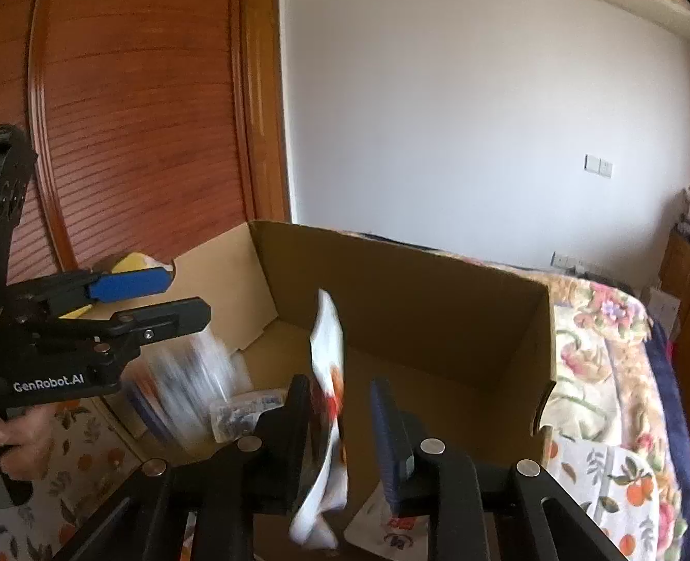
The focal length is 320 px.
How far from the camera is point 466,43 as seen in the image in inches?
50.59

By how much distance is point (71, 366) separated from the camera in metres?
0.08

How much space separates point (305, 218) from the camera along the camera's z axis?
7.662ft

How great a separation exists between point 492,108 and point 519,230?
28.06 inches

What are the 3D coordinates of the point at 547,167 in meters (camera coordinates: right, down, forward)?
(1.103, -0.635, 1.405)

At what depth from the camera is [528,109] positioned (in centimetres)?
131.2

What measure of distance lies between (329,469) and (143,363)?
154 millimetres

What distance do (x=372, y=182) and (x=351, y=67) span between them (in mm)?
769

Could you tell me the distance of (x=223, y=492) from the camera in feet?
0.18

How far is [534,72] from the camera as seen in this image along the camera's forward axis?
46.83 inches

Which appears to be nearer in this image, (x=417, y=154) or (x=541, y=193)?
(x=541, y=193)

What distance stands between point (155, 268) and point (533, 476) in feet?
0.76

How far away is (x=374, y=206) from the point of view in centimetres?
203.3

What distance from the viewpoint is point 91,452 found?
0.20 m

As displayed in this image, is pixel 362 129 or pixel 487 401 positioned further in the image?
pixel 362 129

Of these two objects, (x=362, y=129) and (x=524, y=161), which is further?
(x=362, y=129)

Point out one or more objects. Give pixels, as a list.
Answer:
- blurred clear bag (192,373)

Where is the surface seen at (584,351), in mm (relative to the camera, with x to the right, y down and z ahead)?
(645, 176, 659)
